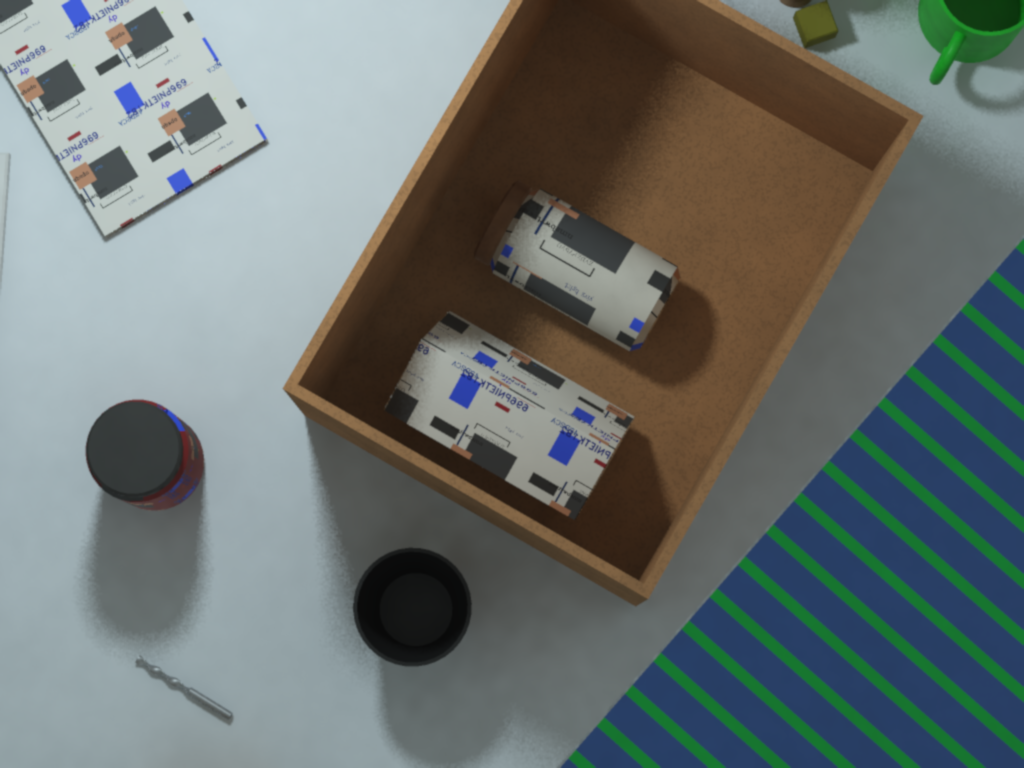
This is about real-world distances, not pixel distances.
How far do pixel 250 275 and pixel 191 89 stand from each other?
0.155m

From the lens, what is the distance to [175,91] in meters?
2.340

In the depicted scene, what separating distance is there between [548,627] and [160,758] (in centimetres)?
31.8

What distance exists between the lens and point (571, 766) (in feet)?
9.949

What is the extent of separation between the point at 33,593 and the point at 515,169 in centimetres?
50.4

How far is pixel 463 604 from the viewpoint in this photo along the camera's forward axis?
2.248 m

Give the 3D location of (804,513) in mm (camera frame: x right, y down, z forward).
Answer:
(302, 134, 3058)

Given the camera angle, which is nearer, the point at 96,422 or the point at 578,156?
the point at 96,422

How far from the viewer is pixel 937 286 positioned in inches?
91.97

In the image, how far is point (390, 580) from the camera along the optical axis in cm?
230.1

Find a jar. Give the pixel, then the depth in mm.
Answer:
(144, 455), 2185 mm

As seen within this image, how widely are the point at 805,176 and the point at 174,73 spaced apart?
50.6cm

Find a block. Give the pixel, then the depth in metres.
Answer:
(815, 24), 2.330 metres

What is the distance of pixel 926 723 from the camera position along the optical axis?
9.962ft

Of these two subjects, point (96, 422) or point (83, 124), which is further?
point (83, 124)

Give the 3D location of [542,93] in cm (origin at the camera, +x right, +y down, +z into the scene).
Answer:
(2.4, -23.1, 234.9)

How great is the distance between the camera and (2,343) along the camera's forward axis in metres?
2.333

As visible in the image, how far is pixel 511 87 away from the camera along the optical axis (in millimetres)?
2349
